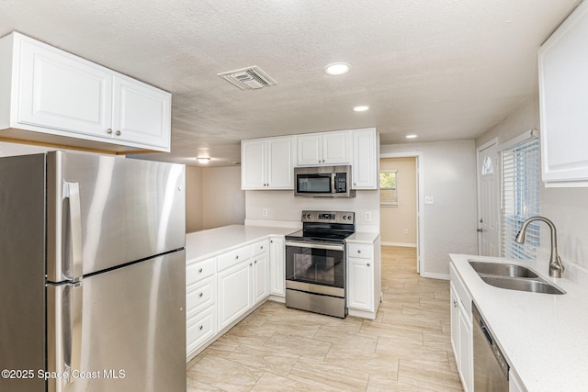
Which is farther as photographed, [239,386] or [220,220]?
[220,220]

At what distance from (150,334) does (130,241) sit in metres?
0.56

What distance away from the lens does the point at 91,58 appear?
158cm

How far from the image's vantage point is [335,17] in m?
1.22

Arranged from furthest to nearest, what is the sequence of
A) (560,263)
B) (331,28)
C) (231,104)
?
(231,104)
(560,263)
(331,28)

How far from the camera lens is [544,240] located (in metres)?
2.18

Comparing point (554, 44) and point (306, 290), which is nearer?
point (554, 44)

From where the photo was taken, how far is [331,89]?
2102 millimetres

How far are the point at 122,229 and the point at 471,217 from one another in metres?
4.52

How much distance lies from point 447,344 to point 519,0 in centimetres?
264

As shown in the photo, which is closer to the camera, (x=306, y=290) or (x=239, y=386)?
(x=239, y=386)

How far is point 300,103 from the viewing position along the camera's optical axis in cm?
241

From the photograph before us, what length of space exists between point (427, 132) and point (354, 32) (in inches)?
109

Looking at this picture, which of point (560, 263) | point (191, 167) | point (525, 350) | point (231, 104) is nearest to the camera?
point (525, 350)

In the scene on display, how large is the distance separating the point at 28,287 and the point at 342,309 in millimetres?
2708

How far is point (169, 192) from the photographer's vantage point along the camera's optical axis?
1701 mm

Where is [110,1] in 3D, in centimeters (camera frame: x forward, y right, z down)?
(111, -73, -77)

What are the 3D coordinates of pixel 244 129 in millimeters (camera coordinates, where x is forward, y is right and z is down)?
(3398, -601, -809)

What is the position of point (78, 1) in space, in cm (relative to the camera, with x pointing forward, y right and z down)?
(111, -86, -78)

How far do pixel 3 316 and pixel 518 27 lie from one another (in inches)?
108

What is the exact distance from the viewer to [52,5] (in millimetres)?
1126

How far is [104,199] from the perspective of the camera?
1.32 meters

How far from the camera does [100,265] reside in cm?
131
